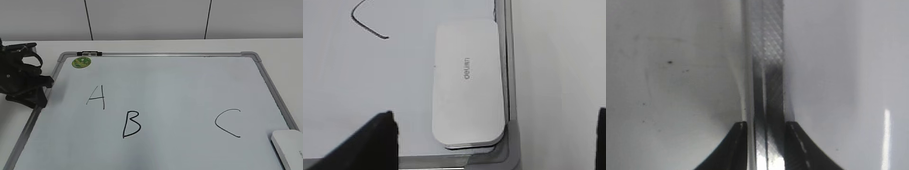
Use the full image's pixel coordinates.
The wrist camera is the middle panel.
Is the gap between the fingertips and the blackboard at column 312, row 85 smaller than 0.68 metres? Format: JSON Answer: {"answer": true}
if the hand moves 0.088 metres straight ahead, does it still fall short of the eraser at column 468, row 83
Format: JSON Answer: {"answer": true}
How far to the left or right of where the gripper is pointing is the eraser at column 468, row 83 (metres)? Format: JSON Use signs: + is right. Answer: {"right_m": -0.021}
